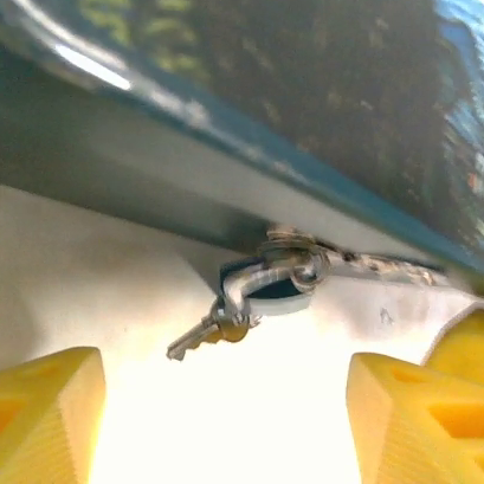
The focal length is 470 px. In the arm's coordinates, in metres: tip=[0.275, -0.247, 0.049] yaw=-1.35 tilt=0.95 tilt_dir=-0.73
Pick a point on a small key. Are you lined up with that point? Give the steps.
Small key: at (202, 336)
Where the gripper would land if it went straight down: (122, 343)
Error right in the picture ≈ 0.024 m
Error up in the picture ≈ -0.001 m
Picture right, in the arm's axes = (cos(yaw), sin(yaw)) = (cos(-1.35), sin(-1.35)) = (0.219, -0.976)
Picture up, in the arm's axes = (-sin(yaw), cos(yaw)) = (0.976, 0.219)
Move = error right * picture right + error up * picture up = 0.024 * (0.219, -0.976) + (-0.001) * (0.976, 0.219) = (0.004, -0.024) m
New position = tip + move = (0.275, -0.247) + (0.004, -0.024) = (0.279, -0.271) m
Distance to move = sqrt(0.004^2 + (-0.024)^2) = 0.024 m
Lined up (within 0.02 m)? 0.024 >= 0.02, so no
